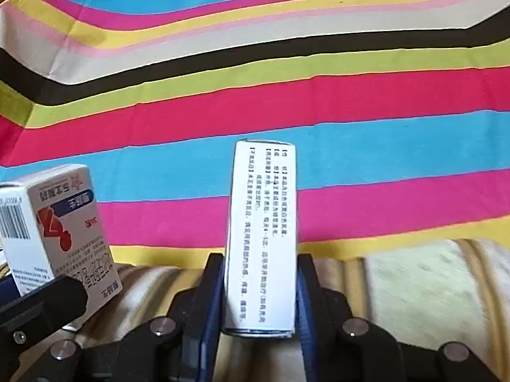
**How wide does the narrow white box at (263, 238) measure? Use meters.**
0.024

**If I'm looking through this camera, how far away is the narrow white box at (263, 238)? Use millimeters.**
112

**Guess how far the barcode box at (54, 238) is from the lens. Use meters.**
0.121

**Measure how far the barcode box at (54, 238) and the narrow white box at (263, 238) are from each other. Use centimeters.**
8.8

